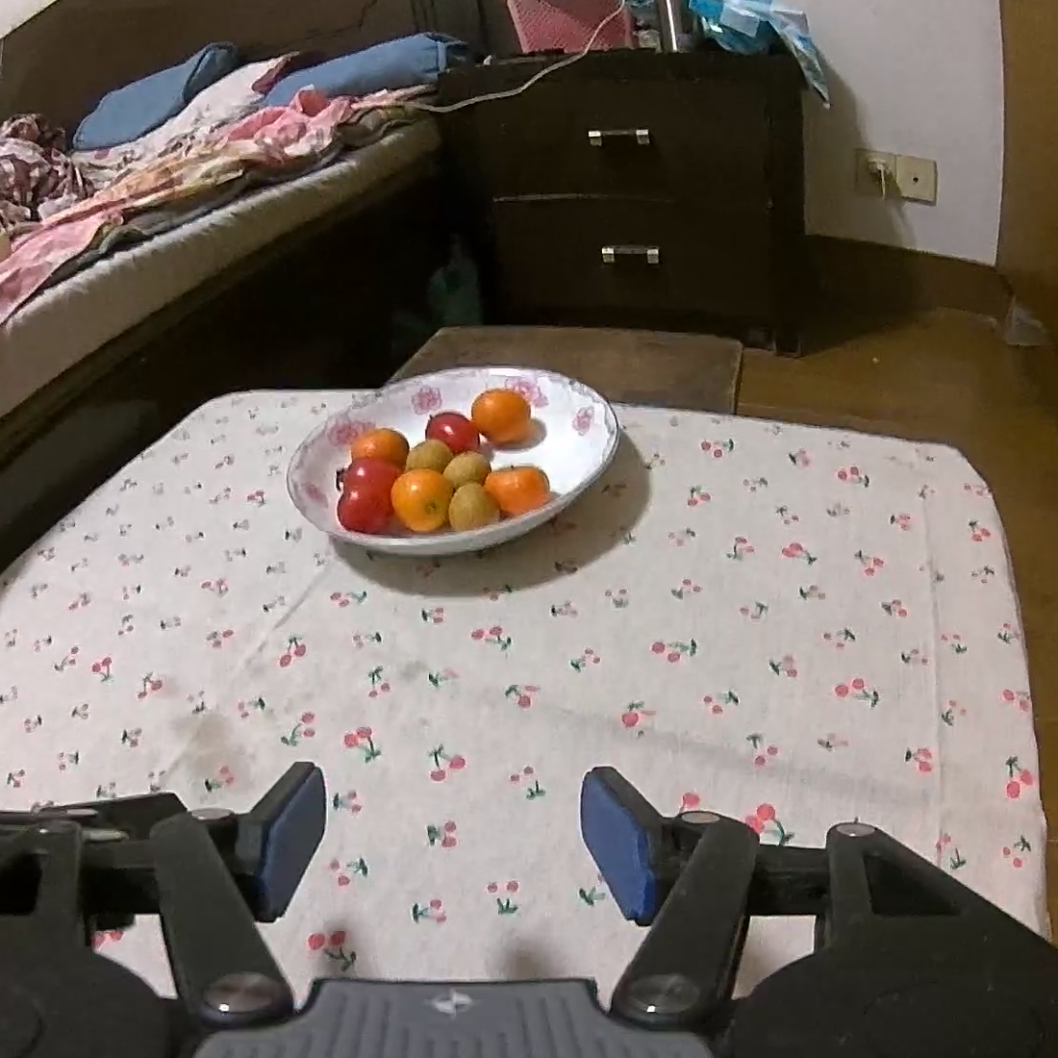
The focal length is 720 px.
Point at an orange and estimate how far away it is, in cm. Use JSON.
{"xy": [420, 495], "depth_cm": 35.5}
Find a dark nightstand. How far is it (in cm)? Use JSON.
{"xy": [634, 191], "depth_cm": 94.0}
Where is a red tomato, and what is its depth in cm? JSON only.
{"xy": [446, 425], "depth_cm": 41.1}
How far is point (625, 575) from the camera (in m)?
0.336
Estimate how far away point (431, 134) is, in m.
0.942
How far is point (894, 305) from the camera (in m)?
1.136
